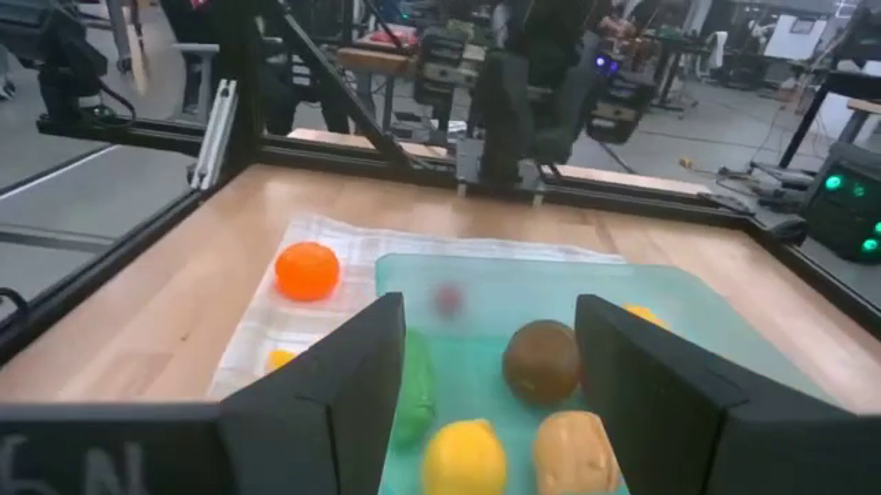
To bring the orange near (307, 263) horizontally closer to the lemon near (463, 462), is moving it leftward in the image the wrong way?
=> yes
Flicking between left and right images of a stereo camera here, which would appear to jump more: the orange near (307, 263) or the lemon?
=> the lemon
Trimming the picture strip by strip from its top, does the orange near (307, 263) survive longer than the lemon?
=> no
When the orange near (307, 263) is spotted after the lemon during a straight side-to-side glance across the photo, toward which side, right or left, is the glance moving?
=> left
